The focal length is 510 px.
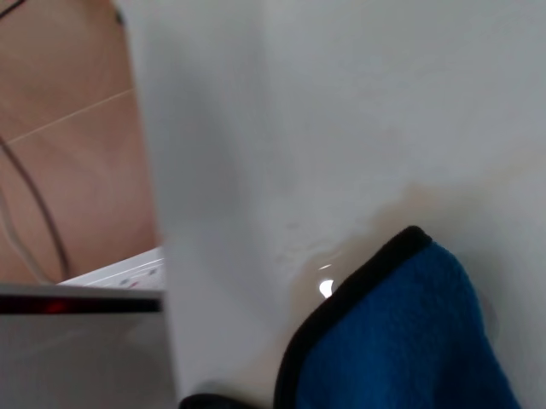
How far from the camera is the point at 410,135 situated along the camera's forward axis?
0.622 feet

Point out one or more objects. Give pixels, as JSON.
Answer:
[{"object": "rag", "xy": [410, 342]}, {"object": "red light", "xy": [56, 305]}, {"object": "brown water stains", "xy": [383, 221]}]

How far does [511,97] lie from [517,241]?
0.164ft

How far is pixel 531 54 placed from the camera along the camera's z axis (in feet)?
0.59

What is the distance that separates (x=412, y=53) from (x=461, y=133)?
3.6 cm

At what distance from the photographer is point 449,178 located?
18.3 cm

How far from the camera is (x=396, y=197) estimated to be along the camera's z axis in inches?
7.41

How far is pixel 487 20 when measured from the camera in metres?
0.19

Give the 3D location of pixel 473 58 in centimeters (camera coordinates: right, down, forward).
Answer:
(7.0, -5.3, 18.7)

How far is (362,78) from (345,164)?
3.4 cm

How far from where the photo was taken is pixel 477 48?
7.38 inches

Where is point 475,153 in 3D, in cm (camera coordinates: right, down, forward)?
(6.9, -1.8, 18.1)

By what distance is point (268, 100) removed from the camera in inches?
8.40

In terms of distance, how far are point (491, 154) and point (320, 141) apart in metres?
0.06

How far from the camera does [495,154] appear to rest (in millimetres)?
179
